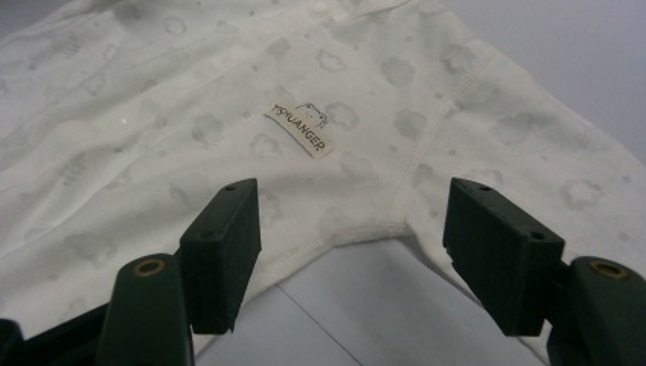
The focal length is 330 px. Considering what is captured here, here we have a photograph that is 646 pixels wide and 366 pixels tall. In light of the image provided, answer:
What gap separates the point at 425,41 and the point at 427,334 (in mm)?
141

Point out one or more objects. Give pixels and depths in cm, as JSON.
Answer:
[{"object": "small label", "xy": [300, 128], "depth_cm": 15.8}]

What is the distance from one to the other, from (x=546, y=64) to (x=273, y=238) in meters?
0.178

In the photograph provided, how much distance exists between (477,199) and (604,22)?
0.206m

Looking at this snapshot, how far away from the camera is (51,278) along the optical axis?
0.123 meters

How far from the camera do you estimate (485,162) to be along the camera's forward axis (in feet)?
0.488

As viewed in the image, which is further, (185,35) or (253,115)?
(185,35)

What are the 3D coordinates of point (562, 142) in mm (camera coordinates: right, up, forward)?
(111, 19, 151)

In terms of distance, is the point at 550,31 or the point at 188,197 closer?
the point at 188,197

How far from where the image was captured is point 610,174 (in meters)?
0.144

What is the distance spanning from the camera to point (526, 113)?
0.506 ft

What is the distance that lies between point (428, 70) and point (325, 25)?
69 mm

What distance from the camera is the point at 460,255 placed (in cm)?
8.9

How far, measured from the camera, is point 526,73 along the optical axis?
160 millimetres

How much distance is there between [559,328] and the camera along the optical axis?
64 millimetres

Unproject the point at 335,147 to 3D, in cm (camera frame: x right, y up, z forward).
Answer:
(0.7, 1.7, 15.3)

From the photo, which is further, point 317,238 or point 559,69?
point 559,69

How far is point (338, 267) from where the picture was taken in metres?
0.129
